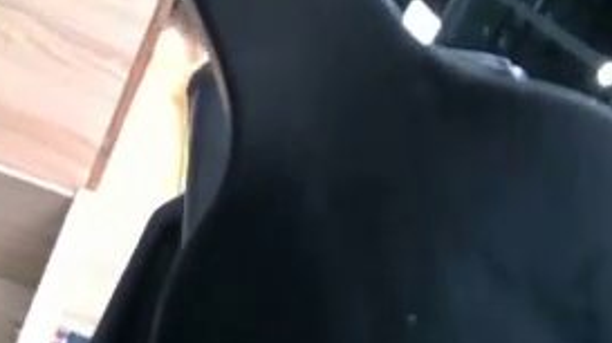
> what is distance of the spot at (x=131, y=77) to the camera
Reply in plain English.
Depth: 82.2 cm.
> need distance the spot at (x=93, y=5) to the spot at (x=131, y=77)
Reply in plain English.
Close to 8.5 cm.
> Taking 200 cm as the threshold, is the spot at (x=14, y=167) beyond it from the camera? Yes or no?
No
> How far back from the lens is the spot at (x=7, y=59)? Reply in plain English.
About 79.9 cm from the camera.
